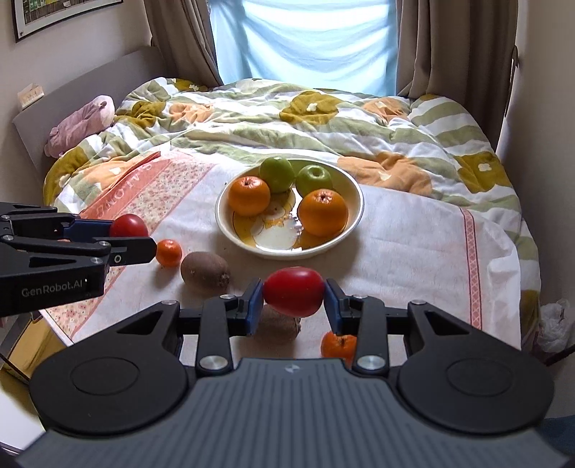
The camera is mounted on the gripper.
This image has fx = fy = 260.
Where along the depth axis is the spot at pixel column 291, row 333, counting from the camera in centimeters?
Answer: 23.1 cm
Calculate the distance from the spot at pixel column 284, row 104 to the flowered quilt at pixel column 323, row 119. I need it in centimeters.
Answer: 25.9 cm
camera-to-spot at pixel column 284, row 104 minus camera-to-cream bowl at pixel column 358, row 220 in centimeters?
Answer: 77.9 cm
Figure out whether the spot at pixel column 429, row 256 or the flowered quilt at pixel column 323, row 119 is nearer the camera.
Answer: the spot at pixel column 429, row 256
